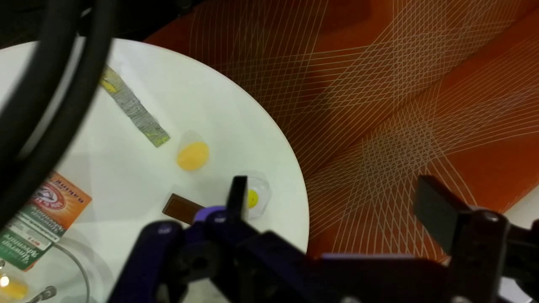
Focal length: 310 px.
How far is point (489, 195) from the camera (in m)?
0.598
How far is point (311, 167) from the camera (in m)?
0.831
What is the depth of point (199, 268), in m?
0.116
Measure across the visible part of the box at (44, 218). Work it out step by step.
True size ≈ 12.2 cm
Edges: (6, 261), (74, 185)
Size in pixels = √((74 − 6)² + (261 − 185)²) = 102 px
